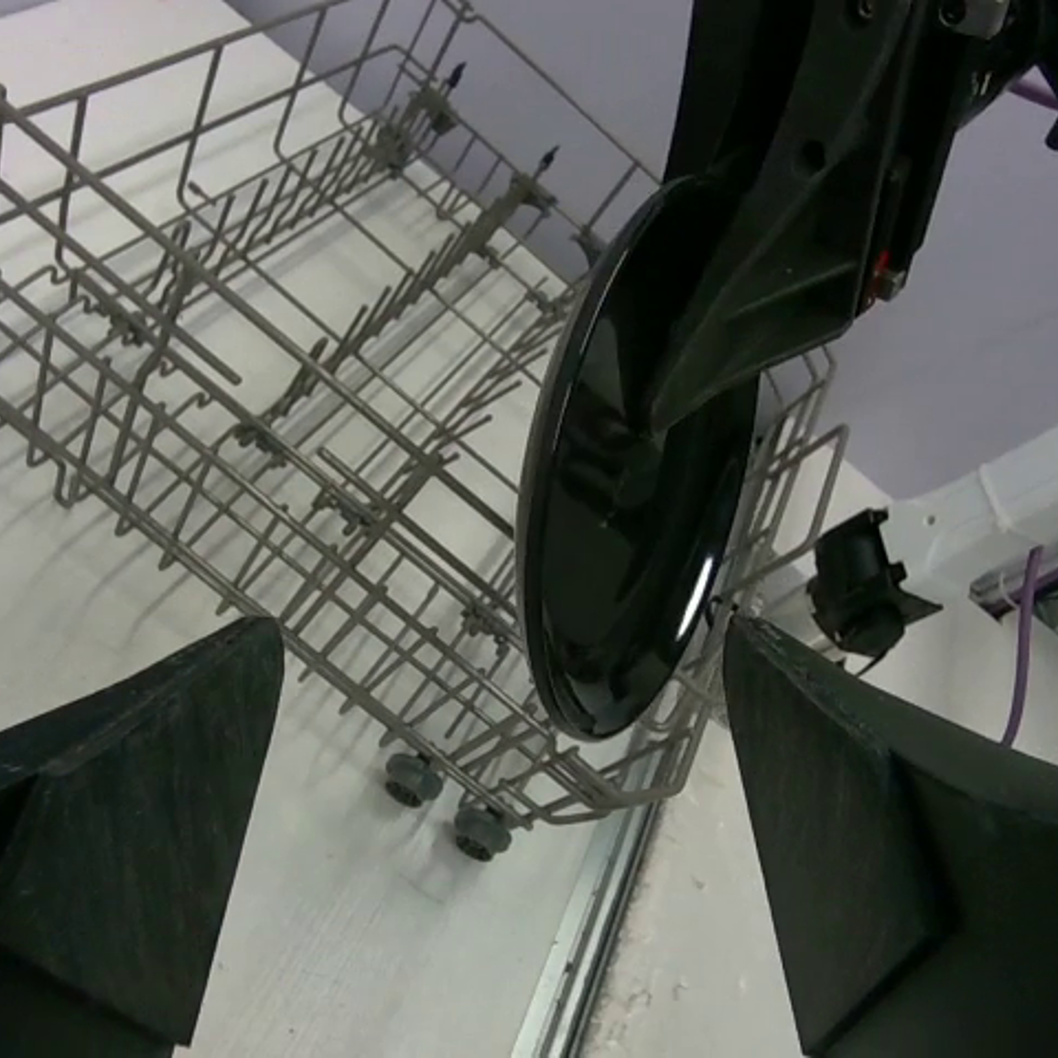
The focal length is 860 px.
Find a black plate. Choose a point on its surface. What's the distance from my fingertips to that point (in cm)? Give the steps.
Where the fingertips would meet: at (498, 635), depth ~ 14.9 cm
Black plate: at (627, 508), depth ~ 25.6 cm
Ahead = object depth - fingertip depth = 25.6 - 14.9 = 10.7 cm
Right of the fingertips ~ 3.4 cm
Down from the fingertips ~ -2.6 cm
Straight-line distance = sqrt(ahead**2 + right**2 + down**2) = sqrt(10.7**2 + 3.4**2 + (-2.6)**2) = 11.5 cm
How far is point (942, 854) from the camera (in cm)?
7.0
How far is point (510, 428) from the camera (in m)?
0.687
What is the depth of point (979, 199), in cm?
69.5
